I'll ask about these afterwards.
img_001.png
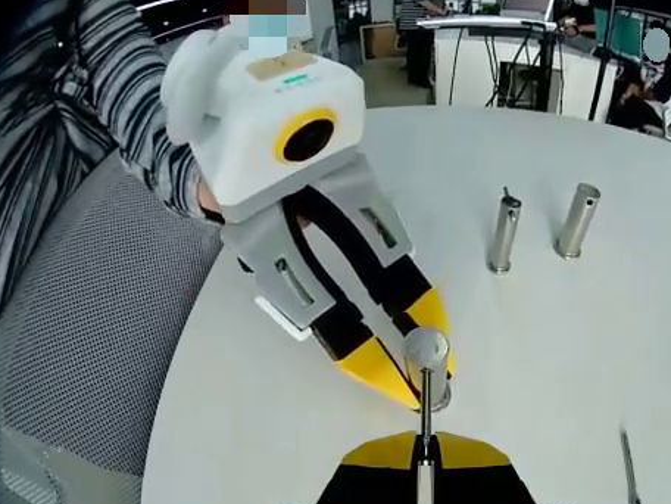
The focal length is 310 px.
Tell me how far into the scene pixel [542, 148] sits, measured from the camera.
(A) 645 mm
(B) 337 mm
B
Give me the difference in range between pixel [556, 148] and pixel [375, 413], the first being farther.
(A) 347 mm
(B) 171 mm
B
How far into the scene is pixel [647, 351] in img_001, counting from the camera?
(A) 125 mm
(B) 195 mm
A
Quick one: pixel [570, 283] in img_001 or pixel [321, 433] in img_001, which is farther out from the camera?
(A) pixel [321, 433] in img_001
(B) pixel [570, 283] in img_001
B
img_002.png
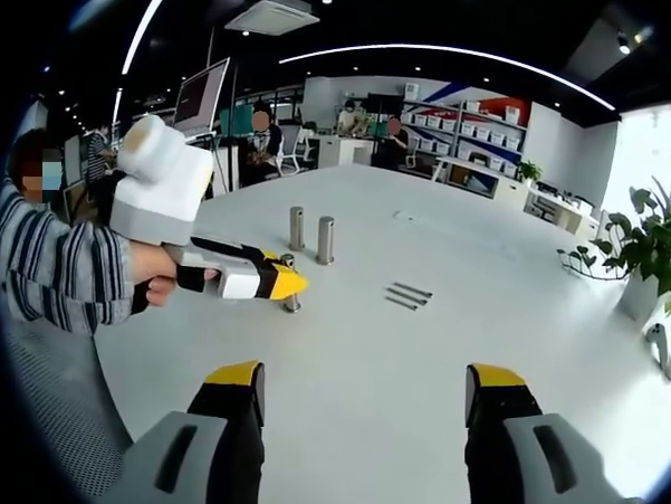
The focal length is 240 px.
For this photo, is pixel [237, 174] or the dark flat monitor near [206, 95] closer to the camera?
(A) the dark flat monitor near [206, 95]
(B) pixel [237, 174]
A
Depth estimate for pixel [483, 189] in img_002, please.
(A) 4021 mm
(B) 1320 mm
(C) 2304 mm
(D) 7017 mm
A
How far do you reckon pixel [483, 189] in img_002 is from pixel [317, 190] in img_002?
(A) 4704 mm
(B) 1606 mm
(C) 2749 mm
A
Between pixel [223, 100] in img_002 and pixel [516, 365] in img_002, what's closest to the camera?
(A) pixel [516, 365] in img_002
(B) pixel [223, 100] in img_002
A
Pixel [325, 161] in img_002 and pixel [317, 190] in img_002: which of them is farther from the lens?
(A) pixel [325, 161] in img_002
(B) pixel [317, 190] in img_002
A
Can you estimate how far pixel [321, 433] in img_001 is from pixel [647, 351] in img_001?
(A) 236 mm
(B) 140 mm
A
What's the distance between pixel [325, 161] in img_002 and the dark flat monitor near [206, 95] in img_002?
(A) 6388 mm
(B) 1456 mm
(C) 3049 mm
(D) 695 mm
C
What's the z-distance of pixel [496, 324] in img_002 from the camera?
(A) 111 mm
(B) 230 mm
B
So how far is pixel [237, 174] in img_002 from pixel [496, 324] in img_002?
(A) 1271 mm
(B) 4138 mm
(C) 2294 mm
C
